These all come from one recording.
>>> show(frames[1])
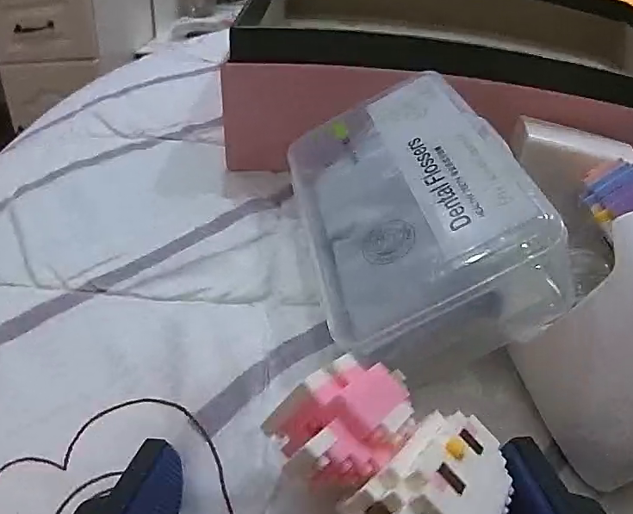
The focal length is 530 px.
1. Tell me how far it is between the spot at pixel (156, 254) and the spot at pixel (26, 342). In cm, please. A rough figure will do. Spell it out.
Five centimetres
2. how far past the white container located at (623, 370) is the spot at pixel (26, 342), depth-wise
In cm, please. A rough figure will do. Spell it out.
Three centimetres
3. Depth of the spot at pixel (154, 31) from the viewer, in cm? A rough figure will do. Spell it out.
One hundred seventeen centimetres
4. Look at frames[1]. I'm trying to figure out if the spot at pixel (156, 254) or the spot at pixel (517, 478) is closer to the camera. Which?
The spot at pixel (517, 478)
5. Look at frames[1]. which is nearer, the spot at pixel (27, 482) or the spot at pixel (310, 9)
The spot at pixel (27, 482)
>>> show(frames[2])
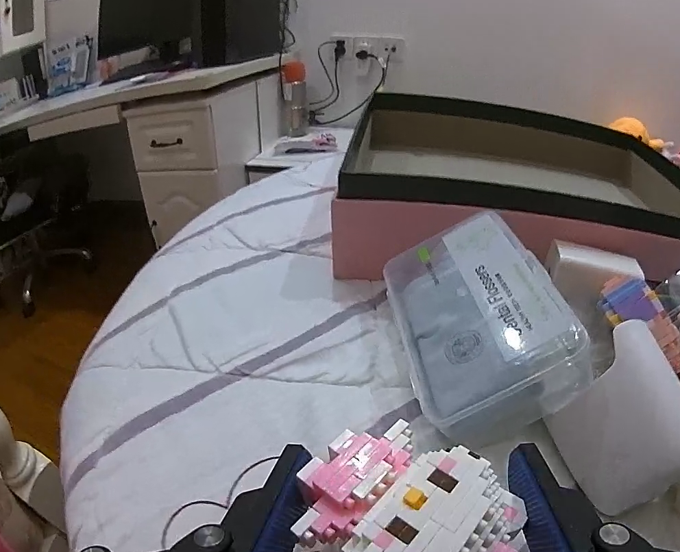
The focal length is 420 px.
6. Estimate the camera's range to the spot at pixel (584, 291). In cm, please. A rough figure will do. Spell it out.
Eighteen centimetres
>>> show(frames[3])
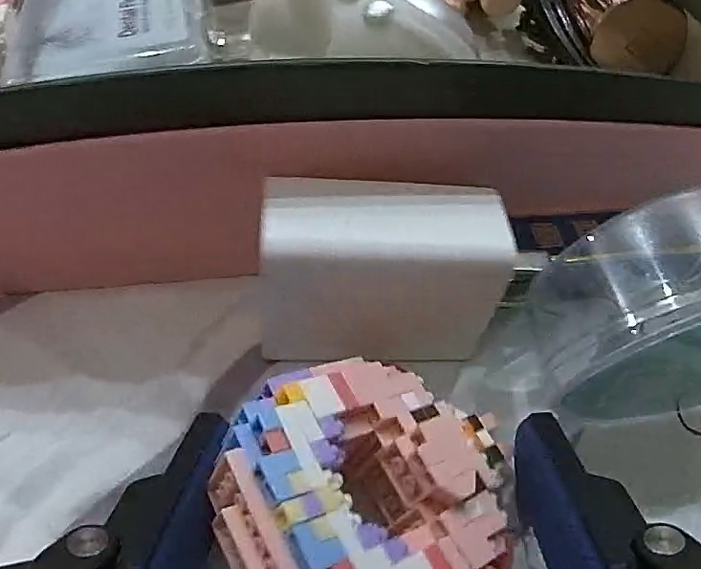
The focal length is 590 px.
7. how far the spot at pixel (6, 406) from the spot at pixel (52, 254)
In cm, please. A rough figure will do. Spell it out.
Four centimetres
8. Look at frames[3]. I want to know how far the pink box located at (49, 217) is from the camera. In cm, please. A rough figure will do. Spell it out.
Twelve centimetres
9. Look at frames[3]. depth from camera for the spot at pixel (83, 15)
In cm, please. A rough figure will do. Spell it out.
Fifteen centimetres
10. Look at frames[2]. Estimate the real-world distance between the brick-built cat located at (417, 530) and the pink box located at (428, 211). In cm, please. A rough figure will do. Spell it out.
Fifteen centimetres
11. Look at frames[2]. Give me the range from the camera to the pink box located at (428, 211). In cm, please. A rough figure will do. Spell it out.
Twenty centimetres
